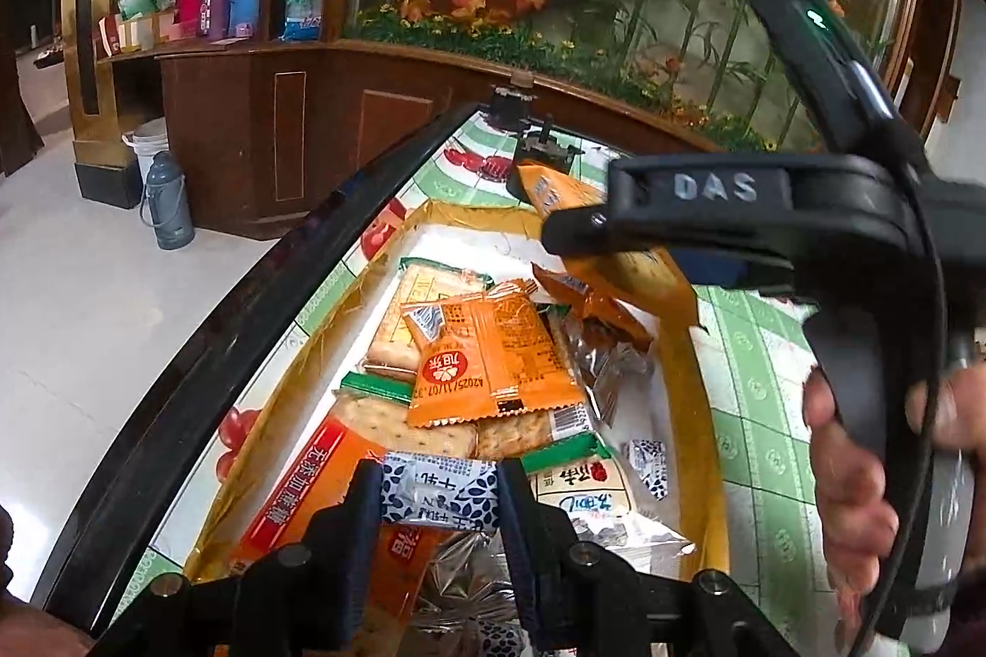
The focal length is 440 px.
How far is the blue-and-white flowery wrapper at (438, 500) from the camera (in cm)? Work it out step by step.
True span: about 1.9 cm
Edges: (436, 526), (443, 458)
Apparent span = sqrt((443 - 436)^2 + (526 - 458)^2) = 68 px
Depth = focal length * true span / apparent span = 440 * 1.9 / 68 = 12.3 cm
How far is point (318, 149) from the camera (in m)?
1.356
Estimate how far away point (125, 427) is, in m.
0.188
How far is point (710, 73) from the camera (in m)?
0.941
